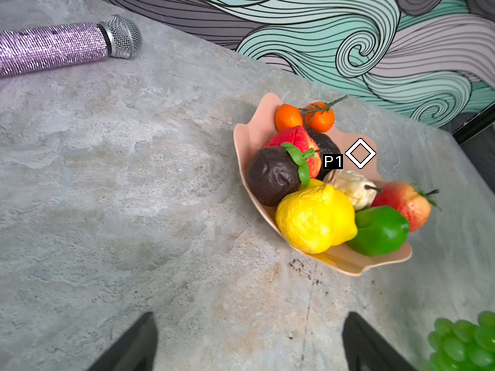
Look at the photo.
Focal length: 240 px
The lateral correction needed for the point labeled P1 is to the right.
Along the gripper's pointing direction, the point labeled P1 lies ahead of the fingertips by 293 mm.
